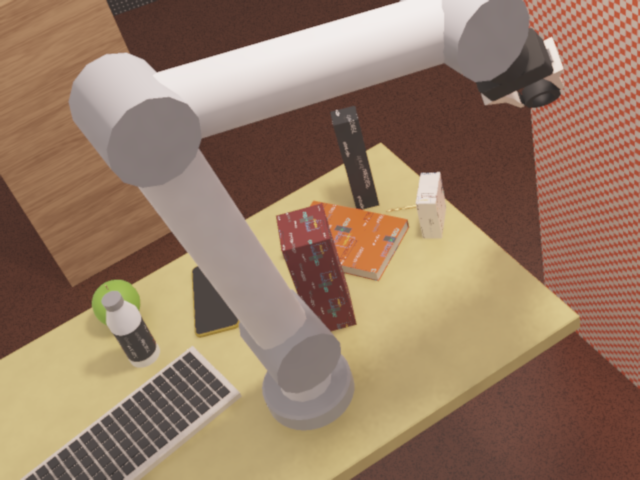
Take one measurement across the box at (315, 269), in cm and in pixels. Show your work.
Physical span ≈ 7.3 cm
Edges: (291, 277), (340, 262)
Span in pixels = √((340 - 291)² + (277 - 262)²) = 51 px
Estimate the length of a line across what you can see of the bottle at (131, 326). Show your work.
Physical span ≈ 4.7 cm
Edges: (115, 336), (143, 320)
Span in pixels = √((143 - 115)² + (336 - 320)²) = 32 px
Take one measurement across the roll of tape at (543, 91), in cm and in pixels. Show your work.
Physical span ≈ 4.5 cm
Edges: (524, 100), (556, 87)
Span in pixels = √((556 - 524)² + (100 - 87)²) = 35 px
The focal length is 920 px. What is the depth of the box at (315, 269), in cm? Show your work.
Depth = focal length × physical span / span in pixels = 920 × 7.3 / 51 = 131.7 cm
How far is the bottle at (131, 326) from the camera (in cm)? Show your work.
Depth = focal length × physical span / span in pixels = 920 × 4.7 / 32 = 135.1 cm
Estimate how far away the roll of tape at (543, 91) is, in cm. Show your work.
Depth = focal length × physical span / span in pixels = 920 × 4.5 / 35 = 118.3 cm
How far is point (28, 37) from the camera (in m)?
2.245
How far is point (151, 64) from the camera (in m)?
3.493
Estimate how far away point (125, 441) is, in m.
1.326
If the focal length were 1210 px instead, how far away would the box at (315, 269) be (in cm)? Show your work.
Depth = focal length × physical span / span in pixels = 1210 × 7.3 / 51 = 173.2 cm
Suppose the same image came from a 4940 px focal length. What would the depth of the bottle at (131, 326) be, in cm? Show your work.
Depth = focal length × physical span / span in pixels = 4940 × 4.7 / 32 = 725.6 cm
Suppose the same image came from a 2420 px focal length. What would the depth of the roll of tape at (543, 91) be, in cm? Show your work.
Depth = focal length × physical span / span in pixels = 2420 × 4.5 / 35 = 311.1 cm
